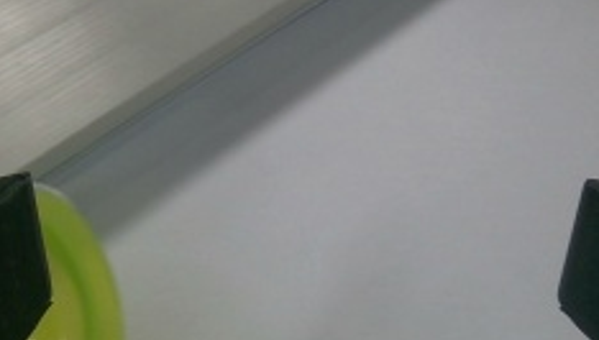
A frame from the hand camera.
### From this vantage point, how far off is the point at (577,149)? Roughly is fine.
It's 9 in away.

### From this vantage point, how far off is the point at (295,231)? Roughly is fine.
It's 8 in away.

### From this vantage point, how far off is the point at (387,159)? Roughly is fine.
It's 9 in away.

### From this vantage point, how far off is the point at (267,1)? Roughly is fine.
It's 10 in away.

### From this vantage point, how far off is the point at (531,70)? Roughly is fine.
It's 10 in away.

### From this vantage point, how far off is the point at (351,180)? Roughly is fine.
It's 8 in away.

